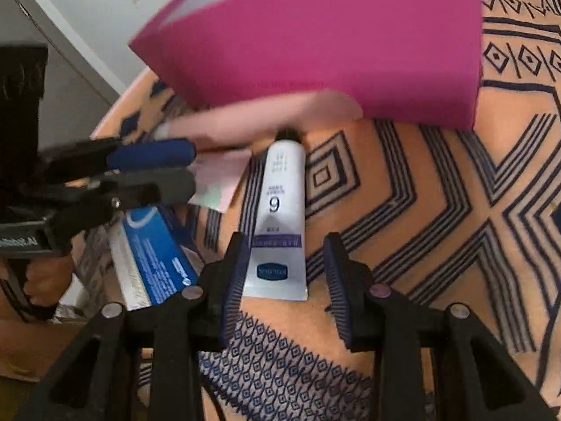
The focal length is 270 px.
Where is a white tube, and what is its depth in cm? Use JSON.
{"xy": [282, 222], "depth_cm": 15.1}
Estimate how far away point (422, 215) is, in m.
0.126
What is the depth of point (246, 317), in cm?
14.1
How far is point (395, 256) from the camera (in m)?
0.122
